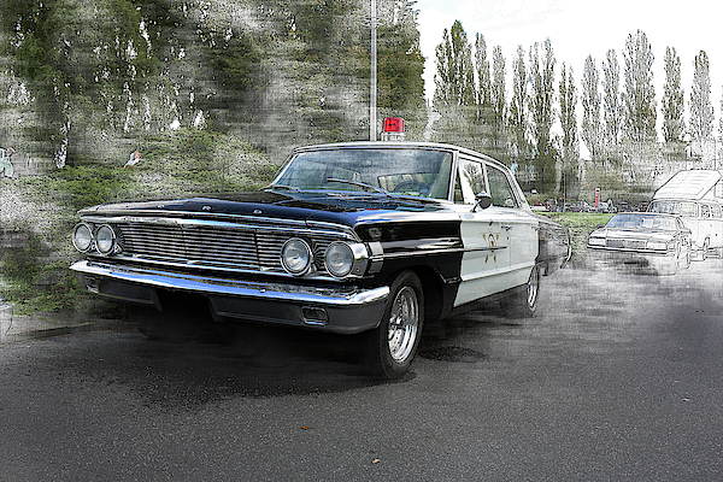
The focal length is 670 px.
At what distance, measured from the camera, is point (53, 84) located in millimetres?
9141

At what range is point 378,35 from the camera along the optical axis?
840 inches

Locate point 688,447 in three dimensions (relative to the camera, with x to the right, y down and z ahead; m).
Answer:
(1.67, 1.06, 3.42)

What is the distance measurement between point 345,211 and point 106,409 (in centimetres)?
176

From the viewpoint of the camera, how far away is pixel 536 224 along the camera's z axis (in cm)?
713

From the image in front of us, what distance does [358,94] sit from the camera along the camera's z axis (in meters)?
18.8

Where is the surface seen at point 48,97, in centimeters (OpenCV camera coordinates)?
(-423, -195, 905)

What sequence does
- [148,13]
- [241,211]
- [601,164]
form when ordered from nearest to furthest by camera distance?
1. [241,211]
2. [148,13]
3. [601,164]

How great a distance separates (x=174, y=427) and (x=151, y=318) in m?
1.42

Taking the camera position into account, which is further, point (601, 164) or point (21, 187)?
point (601, 164)

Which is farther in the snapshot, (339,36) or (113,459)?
(339,36)

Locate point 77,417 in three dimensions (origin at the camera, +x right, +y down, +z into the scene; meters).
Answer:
(-1.53, 0.95, 3.60)

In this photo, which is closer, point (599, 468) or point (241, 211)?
point (599, 468)

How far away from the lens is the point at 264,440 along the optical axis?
11.0 ft

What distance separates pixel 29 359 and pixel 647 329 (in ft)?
18.5

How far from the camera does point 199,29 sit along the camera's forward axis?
44.3 feet

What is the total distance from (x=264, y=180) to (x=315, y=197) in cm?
573

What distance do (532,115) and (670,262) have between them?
2124 cm

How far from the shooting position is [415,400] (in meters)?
4.10

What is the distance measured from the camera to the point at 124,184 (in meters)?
7.82

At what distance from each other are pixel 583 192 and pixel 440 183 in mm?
37003

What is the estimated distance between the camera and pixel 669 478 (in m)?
3.03

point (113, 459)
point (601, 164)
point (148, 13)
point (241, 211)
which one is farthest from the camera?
point (601, 164)
